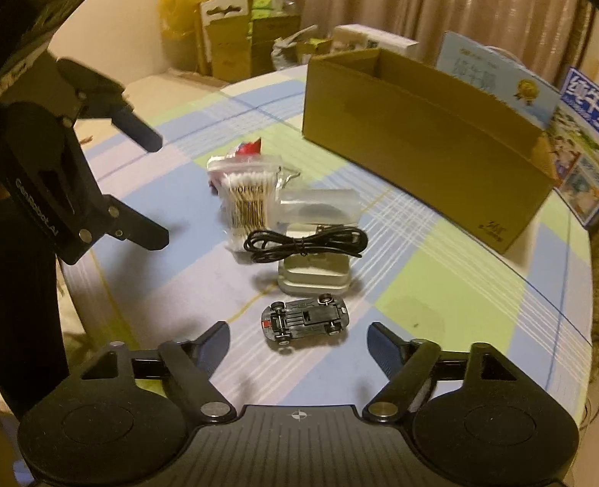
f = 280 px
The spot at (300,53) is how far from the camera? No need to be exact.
41in
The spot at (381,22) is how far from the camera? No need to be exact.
47in
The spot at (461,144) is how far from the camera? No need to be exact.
10in
